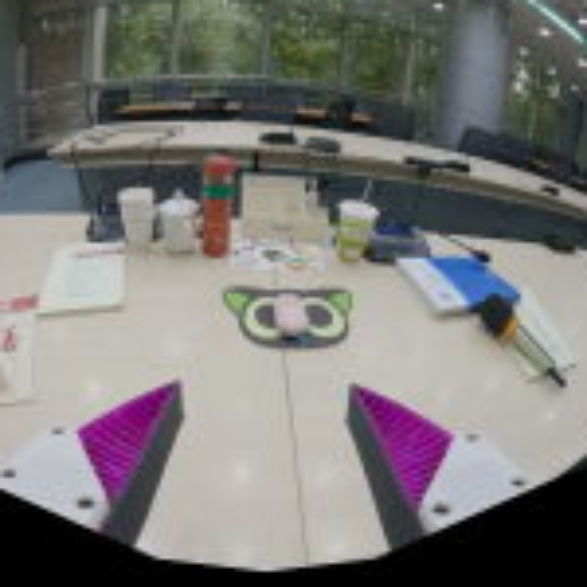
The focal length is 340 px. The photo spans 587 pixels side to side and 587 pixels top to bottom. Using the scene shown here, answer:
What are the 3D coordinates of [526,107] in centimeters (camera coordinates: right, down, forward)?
(502.0, -366.7, 504.7)

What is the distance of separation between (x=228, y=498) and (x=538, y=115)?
328.28 inches

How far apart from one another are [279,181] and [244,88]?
4.29 metres

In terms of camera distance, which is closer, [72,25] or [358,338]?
[358,338]

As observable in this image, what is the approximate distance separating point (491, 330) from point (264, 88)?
513.7cm

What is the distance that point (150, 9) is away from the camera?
3378 millimetres

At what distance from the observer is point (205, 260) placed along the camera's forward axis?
741 millimetres

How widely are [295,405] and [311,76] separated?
548.0 centimetres

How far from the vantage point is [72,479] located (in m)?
0.07

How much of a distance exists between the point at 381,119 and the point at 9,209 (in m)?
3.86

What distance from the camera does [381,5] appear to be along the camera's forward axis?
12.936 ft

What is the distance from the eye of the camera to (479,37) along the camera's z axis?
2818mm

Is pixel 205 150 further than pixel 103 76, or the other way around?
pixel 103 76

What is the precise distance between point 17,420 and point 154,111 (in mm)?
3625

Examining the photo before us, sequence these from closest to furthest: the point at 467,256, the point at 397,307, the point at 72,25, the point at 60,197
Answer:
1. the point at 397,307
2. the point at 467,256
3. the point at 60,197
4. the point at 72,25

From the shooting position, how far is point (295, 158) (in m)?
1.76

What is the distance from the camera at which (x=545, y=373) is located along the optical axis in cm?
54.1

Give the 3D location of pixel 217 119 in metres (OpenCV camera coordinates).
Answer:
(-0.663, -1.540, 2.711)

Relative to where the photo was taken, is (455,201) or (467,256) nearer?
(467,256)

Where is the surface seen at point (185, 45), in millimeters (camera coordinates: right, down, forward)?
(-1547, -3669, 3911)

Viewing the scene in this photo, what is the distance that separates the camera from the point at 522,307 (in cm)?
72.0

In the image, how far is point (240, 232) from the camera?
83.7 cm

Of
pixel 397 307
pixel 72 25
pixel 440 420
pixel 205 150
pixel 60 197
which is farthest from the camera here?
pixel 72 25
